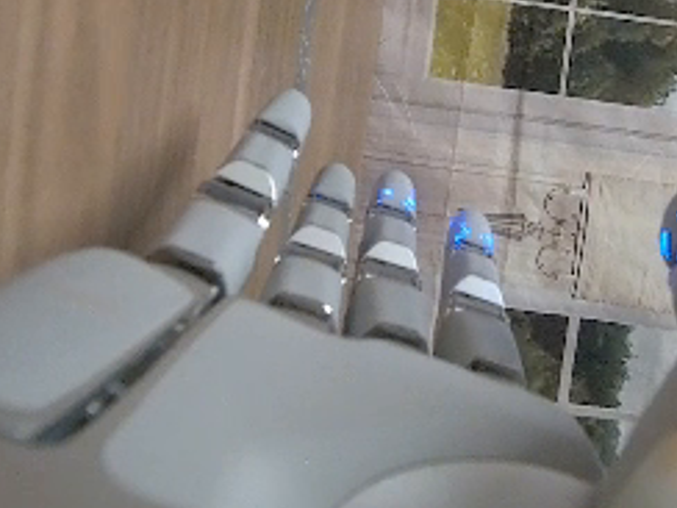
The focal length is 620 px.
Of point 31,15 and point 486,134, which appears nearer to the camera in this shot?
point 31,15

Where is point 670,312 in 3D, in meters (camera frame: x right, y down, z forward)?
(0.315, 0.052, 0.544)

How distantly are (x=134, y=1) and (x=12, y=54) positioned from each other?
1.73 inches

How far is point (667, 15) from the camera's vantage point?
0.506 m

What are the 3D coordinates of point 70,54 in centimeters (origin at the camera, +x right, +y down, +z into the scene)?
(-5.7, -4.1, 14.6)

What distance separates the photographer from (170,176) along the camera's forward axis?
0.663 ft

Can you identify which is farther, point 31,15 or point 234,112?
point 234,112

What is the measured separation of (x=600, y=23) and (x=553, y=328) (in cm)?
27.0

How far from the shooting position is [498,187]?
1.841 feet

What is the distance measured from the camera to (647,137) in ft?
1.725

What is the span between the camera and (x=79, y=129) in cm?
15.4

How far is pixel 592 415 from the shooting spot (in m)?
0.577

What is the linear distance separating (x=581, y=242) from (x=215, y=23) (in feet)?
1.437

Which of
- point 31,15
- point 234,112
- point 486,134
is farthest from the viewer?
point 486,134

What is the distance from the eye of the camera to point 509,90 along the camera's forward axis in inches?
21.50

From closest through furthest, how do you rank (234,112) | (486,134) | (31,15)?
(31,15) → (234,112) → (486,134)

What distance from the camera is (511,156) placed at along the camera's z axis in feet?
1.818

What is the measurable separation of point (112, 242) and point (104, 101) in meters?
0.035

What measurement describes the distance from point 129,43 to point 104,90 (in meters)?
0.014

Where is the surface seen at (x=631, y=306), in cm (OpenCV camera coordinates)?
(27.9, 4.7, 55.1)

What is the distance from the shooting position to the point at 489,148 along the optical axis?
1.828ft
